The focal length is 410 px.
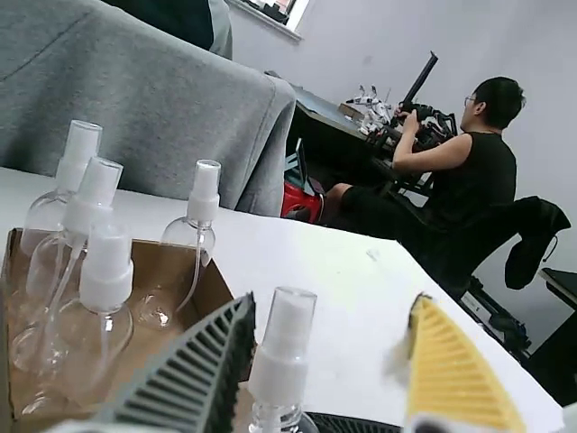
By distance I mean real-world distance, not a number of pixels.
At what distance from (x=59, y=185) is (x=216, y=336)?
204 mm

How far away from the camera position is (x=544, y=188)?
6.118 feet

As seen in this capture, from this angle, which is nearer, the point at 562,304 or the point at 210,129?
the point at 210,129

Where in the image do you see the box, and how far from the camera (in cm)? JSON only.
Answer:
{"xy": [180, 270], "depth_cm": 33.6}

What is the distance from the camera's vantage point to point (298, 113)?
1.631 meters

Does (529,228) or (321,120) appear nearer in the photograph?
(529,228)

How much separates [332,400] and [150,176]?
0.322 meters

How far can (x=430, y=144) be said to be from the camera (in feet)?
5.181

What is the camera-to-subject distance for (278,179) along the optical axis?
603 mm

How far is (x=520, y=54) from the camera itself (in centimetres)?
203.9

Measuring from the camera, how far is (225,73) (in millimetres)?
457

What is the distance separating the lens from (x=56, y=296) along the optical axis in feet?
0.791

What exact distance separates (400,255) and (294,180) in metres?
0.891

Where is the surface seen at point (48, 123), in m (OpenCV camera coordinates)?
(-0.242, -0.094, 0.409)

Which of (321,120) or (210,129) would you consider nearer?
(210,129)

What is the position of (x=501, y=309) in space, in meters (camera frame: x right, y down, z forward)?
(0.927, 0.406, 1.786)

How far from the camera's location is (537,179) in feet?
6.216

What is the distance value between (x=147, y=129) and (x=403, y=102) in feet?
5.037
